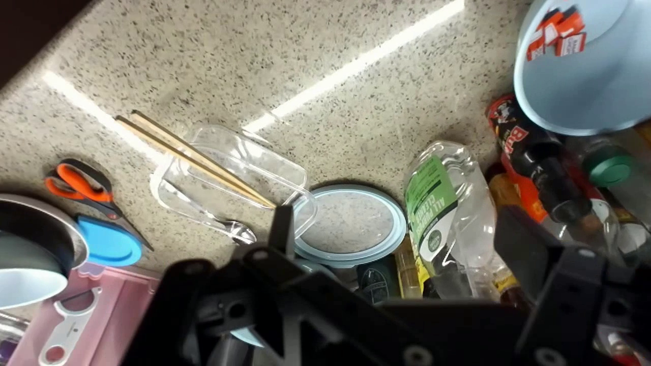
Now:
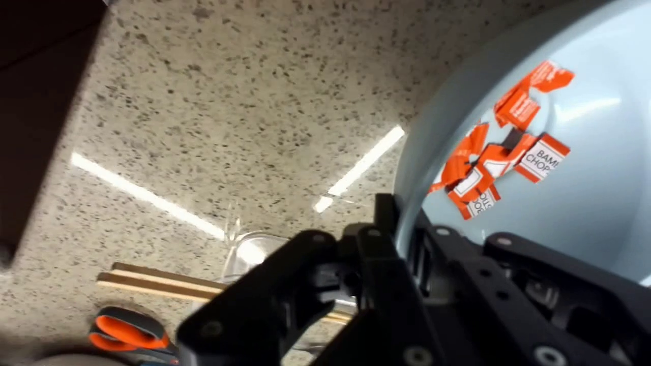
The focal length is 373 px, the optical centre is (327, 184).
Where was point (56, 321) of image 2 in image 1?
[12, 163]
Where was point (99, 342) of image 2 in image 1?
[51, 187]
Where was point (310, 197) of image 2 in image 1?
[260, 106]
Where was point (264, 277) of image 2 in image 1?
on the gripper
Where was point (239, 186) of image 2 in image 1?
[213, 85]
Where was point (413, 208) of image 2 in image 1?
moved
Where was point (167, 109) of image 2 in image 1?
[179, 17]
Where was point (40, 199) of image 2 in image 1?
[45, 55]
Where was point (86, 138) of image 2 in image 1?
[107, 19]
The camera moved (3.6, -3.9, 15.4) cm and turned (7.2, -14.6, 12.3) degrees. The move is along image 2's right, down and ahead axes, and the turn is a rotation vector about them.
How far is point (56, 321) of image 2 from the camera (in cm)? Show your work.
In image 1: (12, 163)
Lens distortion: small
Without the rotation = (12, 163) rotated by (-7.2, 14.6, -12.3) degrees = (153, 258)
Shift in x = 153 − 56 = 97 px
Pixels from centre = 153 − 327 = -174 px
Depth = (focal length × move right − pixels from centre × move ahead) / shift = (373 × 3.6 − (-174) × 15.4) / 97 = (1342.8 − (-2679.6)) / 97 = 4022.4 / 97 = 41.5 cm
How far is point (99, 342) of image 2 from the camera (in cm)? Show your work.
In image 1: (51, 187)
Lens distortion: small
Without the rotation = (51, 187) rotated by (-7.2, 14.6, -12.3) degrees = (184, 273)
Shift in x = 184 − 99 = 85 px
Pixels from centre = 184 − 327 = -143 px
Depth = (focal length × move right − pixels from centre × move ahead) / shift = (373 × 3.6 − (-143) × 15.4) / 85 = (1342.8 − (-2202.2)) / 85 = 3545 / 85 = 41.7 cm
